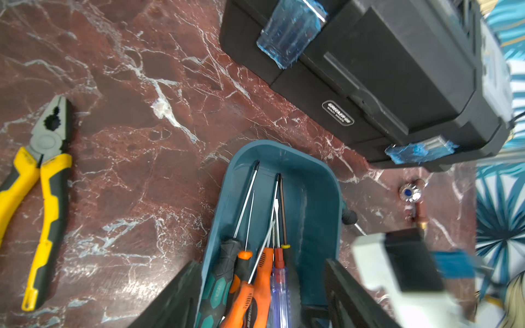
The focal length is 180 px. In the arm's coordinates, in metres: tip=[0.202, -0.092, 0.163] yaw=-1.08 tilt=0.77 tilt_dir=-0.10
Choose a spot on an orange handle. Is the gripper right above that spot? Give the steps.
Orange handle: pixel (238, 304)
Where the gripper would land: (216, 233)
Gap right in the image ≈ 0.031 m
Gap up in the image ≈ -0.074 m
Image right, in the arm's axes = (cos(yaw), sin(yaw)) = (cos(-1.08), sin(-1.08)) = (0.471, -0.882)
Image up, in the arm's axes = (-sin(yaw), cos(yaw)) = (0.882, 0.471)
Move = gap right * image right + gap up * image up = 0.031 * (0.471, -0.882) + (-0.074) * (0.882, 0.471) = (-0.051, -0.062) m
Target = tip + move = (0.202, -0.092) + (-0.051, -0.062) = (0.151, -0.154) m
Distance to move = sqrt((-0.051)^2 + (-0.062)^2) = 0.080 m
Lined up (within 0.02 m)? 0.080 >= 0.02, so no
